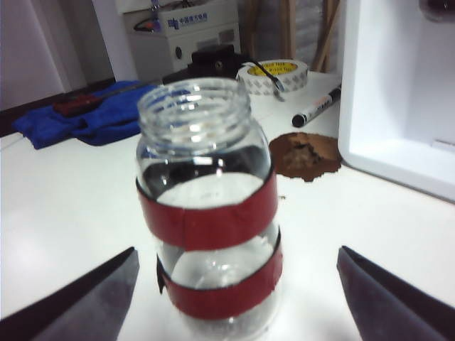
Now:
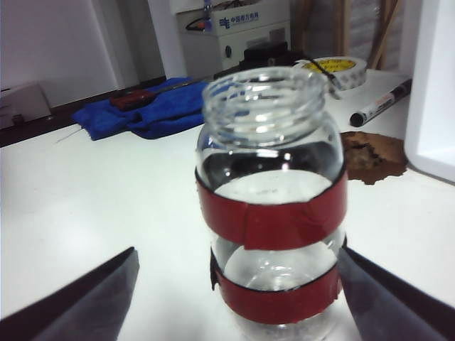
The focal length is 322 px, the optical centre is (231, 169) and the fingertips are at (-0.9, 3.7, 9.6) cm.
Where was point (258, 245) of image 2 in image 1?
[197, 247]
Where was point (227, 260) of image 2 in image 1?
[175, 264]
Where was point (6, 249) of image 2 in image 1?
out of view
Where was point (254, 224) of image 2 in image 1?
[192, 228]
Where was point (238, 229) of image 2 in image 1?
[177, 233]
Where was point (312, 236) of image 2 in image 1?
[246, 234]
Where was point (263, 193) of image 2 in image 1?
[199, 198]
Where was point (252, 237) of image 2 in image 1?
[191, 240]
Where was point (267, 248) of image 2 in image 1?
[206, 248]
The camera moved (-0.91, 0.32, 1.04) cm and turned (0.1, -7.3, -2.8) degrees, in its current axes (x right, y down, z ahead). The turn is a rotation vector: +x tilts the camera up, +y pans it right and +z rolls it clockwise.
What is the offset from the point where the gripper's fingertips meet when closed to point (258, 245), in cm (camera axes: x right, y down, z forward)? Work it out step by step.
Match in image 1: (197, 247)
Lens distortion: small
Without the rotation = (197, 247) rotated by (-0.1, 7.3, 2.8) degrees = (234, 246)
Disparity in x = 234 − 258 = -24 px
Pixels from centre = 234 − 231 = 3 px
Depth = (focal length × move right − pixels from centre × move ahead) ÷ disparity = (322 × (-0.91) − 3 × 1.04) ÷ (-24) = (-293.02 − 3.12) ÷ (-24) = -296.14 ÷ (-24) = 12.3 cm
Right of the camera = (x − centre x) × depth ÷ focal length = (258 − 231) × 12.3 ÷ 322 = 1.0 cm
Down from the camera = (y − centre y) × depth ÷ focal length = (245 − 169) × 12.3 ÷ 322 = 2.9 cm
From the fingertips = (right, down, depth) − fingertips = (1.0, 2.9, 12.3) − (-0.9, 3.7, 9.6) = (1.9, -0.8, 2.7) cm
Between the fingers? no
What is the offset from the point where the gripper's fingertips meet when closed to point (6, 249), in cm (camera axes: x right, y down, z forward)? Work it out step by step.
Match in image 1: out of view, so can't triangulate
Depth ≈ 26.5 cm
Right of the camera = (x − centre x) × depth ÷ focal length = (6 − 231) × 26.5 ÷ 322 = -18.5 cm
Down from the camera = (y − centre y) × depth ÷ focal length = (249 − 169) × 26.5 ÷ 322 = 6.6 cm
From the fingertips = (right, down, depth) − fingertips = (-18.5, 6.6, 26.5) − (-0.9, 3.7, 9.6) = (-17.6, 2.9, 16.9) cm
Between the fingers? no
